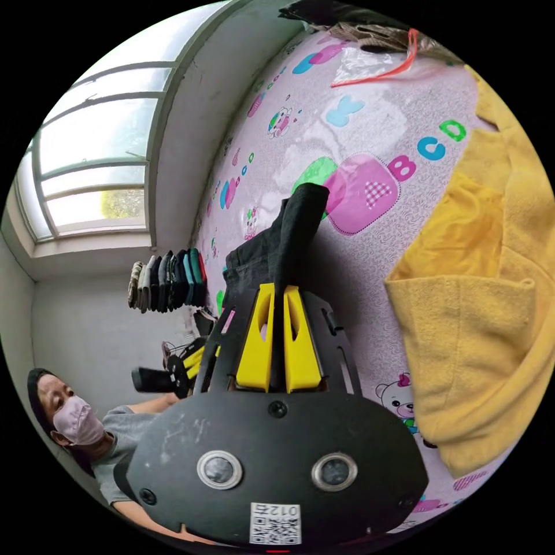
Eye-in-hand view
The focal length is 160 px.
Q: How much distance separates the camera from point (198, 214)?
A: 5.4 ft
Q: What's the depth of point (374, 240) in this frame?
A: 0.9 ft
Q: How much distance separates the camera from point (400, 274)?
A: 0.8 ft
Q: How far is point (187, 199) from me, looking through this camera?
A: 4.7 ft
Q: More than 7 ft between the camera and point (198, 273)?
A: no
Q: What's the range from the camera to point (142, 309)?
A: 3.6 ft
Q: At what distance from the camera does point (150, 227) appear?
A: 5.0 ft
